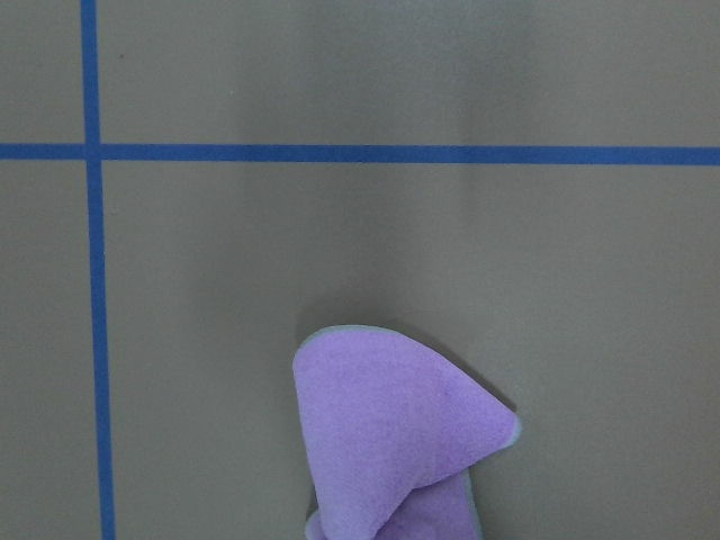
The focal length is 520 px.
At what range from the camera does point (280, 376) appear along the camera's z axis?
1.072 ft

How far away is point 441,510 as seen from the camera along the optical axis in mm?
300

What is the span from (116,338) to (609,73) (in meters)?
0.334

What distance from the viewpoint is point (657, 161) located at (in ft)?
0.945

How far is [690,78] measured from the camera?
0.281 meters

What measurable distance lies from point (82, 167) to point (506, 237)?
10.30 inches

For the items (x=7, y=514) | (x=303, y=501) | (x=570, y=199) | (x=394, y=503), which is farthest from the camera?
(x=7, y=514)

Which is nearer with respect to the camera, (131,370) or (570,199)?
(570,199)

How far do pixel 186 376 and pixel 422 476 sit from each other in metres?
0.161

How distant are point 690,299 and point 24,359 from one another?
414 millimetres

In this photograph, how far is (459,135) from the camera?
0.975ft

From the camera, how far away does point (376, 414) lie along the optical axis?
0.867 feet

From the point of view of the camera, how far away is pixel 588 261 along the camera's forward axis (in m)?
0.298

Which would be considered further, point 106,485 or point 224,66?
point 106,485

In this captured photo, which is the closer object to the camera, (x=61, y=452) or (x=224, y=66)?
(x=224, y=66)

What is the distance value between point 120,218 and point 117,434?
5.60 inches

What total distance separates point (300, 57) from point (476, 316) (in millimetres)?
183

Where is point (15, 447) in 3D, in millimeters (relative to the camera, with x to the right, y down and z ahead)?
(-235, 121, 351)

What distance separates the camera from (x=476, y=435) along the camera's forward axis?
0.295m

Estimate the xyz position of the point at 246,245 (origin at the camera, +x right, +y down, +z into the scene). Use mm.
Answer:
(-70, -14, 318)

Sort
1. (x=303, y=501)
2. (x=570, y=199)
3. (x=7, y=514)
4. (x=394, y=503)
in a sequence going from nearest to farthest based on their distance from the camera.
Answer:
(x=394, y=503)
(x=570, y=199)
(x=303, y=501)
(x=7, y=514)

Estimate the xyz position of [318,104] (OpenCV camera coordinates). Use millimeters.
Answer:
(-25, -96, 303)

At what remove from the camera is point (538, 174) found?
29.5 cm
